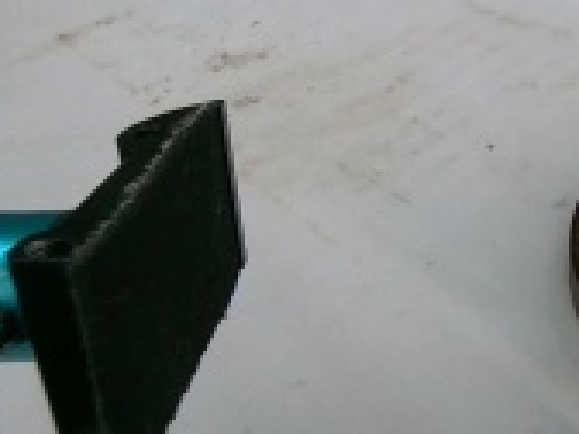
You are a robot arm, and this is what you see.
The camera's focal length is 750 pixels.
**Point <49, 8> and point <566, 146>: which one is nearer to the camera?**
Point <566, 146> is the nearer one.

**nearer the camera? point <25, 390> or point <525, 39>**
I'd say point <25, 390>.

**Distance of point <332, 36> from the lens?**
I'd say 0.277 meters.

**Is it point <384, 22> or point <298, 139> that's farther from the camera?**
Point <384, 22> is further away.

